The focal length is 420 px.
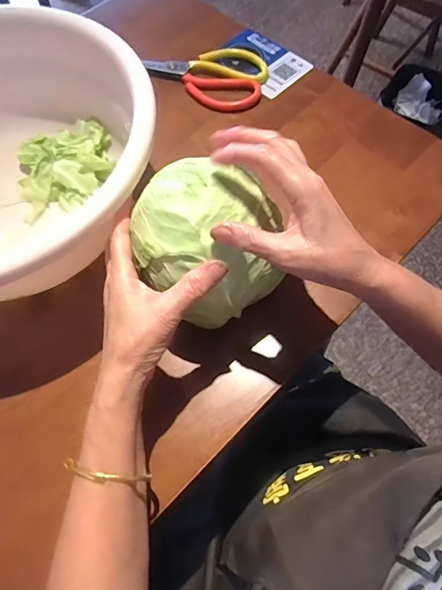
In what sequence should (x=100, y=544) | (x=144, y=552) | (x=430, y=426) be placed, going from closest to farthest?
1. (x=100, y=544)
2. (x=144, y=552)
3. (x=430, y=426)

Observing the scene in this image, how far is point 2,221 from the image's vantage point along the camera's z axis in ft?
1.60

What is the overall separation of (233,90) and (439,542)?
534mm

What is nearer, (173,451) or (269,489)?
(173,451)

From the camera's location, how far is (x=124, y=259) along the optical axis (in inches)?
13.38

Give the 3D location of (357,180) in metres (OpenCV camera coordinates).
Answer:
(0.157, -0.132, 0.485)

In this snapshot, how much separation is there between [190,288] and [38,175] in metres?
0.30

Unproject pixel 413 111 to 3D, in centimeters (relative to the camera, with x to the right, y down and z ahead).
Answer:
(57.9, -55.3, 126.7)

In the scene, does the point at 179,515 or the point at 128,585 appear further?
the point at 179,515

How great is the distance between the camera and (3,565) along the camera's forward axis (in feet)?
1.11

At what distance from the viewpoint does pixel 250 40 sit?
0.61 meters

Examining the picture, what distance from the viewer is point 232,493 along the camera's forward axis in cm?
53.8

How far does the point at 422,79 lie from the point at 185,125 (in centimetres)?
108.8

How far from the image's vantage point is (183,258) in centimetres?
32.8

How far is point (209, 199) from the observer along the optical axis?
1.065 ft

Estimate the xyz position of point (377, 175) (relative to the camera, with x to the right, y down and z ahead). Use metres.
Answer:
(0.182, -0.139, 0.490)

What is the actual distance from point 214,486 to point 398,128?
1.664ft

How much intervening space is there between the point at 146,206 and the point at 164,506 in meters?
0.25

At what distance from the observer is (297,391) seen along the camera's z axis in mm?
600

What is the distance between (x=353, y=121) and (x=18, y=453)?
0.53 meters

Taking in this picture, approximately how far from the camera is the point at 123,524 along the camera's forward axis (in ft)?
0.97

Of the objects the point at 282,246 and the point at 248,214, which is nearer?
the point at 282,246

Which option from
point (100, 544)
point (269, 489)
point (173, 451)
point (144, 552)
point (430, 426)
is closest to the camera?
point (100, 544)
